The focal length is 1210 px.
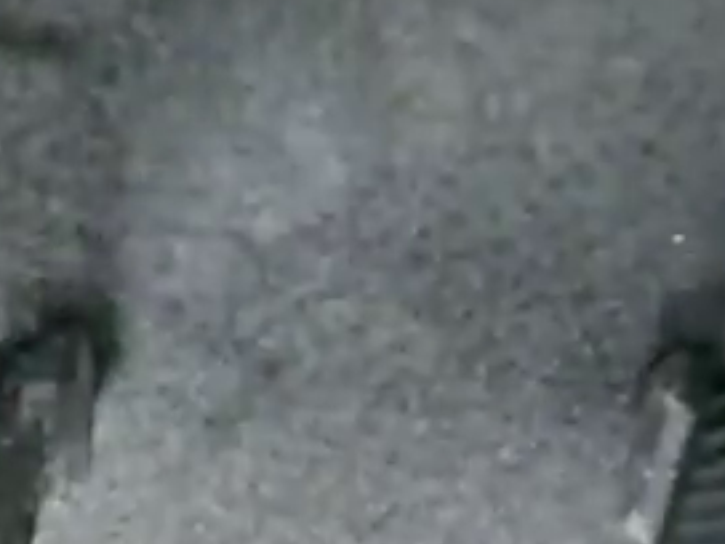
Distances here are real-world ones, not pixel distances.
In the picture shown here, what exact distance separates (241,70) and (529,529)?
0.068m

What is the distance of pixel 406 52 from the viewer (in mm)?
101

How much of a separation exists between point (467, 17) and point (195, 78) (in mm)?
23

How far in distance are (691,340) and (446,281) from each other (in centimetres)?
2.5

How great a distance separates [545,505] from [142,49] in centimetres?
7.1

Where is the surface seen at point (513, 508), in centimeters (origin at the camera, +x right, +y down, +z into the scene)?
(1.6, 2.6, 14.0)

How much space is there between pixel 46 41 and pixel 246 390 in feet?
0.148

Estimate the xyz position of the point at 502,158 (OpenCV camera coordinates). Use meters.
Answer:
(0.012, -0.010, 0.109)

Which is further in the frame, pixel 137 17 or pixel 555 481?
pixel 555 481

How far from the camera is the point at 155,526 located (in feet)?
0.461

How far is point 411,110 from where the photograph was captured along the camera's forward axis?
0.105m

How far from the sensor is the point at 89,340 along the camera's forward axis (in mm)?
120

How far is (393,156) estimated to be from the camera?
0.108 meters

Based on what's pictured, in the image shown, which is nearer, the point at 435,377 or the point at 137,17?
the point at 137,17

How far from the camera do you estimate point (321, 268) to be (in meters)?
0.117

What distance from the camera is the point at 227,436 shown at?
5.16 inches

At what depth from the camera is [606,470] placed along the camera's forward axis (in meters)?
0.136

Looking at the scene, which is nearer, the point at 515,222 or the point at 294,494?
the point at 515,222

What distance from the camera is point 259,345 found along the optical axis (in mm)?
123

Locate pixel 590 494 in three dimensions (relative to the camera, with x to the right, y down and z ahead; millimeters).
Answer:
(24, 24, 139)

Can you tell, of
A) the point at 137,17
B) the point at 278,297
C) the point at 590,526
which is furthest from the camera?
the point at 590,526

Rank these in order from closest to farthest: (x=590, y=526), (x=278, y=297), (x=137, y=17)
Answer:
(x=137, y=17) < (x=278, y=297) < (x=590, y=526)
